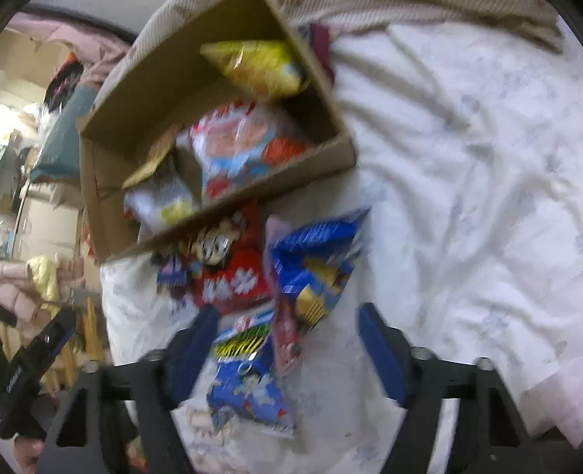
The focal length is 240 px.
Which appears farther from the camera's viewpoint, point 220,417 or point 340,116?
point 220,417

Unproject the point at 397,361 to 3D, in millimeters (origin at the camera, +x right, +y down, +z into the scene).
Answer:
(35, 41, 66)

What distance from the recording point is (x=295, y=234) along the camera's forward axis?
0.154 meters

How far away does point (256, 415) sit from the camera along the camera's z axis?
0.128m

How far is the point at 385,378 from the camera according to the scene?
0.070 m

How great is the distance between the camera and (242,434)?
0.599 feet

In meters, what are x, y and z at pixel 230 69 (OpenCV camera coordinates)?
(-0.049, -0.138, 0.156)

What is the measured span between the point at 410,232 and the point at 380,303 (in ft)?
0.192

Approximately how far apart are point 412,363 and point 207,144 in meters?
0.199

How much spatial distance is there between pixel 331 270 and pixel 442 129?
0.511 ft

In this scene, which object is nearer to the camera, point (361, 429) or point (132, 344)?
point (361, 429)

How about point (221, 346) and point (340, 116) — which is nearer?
point (340, 116)

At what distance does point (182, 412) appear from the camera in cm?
21.9

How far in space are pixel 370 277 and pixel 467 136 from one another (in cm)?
14.7

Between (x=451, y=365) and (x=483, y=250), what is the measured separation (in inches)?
4.36

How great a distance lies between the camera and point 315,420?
0.160 metres

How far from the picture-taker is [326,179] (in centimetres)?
21.1

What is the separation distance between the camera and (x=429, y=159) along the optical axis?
0.543ft

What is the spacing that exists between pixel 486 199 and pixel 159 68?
32.5 centimetres

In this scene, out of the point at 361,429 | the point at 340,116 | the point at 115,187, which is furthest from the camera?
the point at 115,187

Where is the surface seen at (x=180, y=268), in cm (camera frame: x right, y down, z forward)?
(-10.1, 2.8, 20.0)

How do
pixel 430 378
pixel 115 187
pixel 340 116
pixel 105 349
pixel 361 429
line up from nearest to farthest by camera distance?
pixel 430 378, pixel 340 116, pixel 361 429, pixel 115 187, pixel 105 349

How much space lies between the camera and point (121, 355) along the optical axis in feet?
0.992
